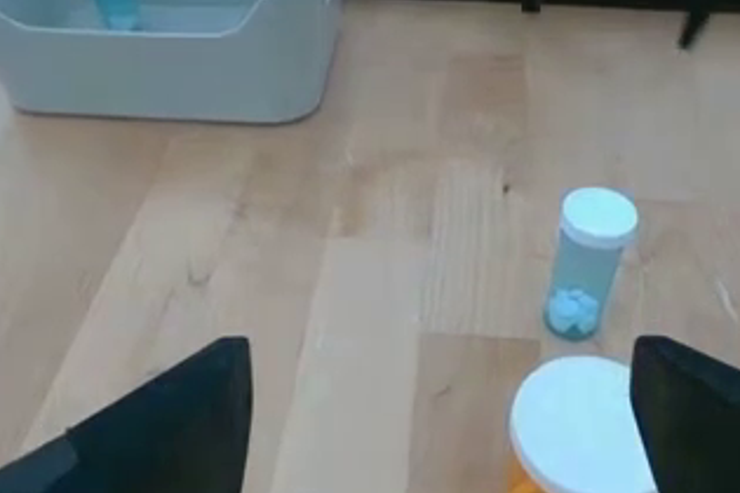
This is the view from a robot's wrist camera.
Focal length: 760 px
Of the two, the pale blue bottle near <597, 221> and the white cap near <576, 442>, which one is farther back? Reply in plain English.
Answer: I'd go with the pale blue bottle.
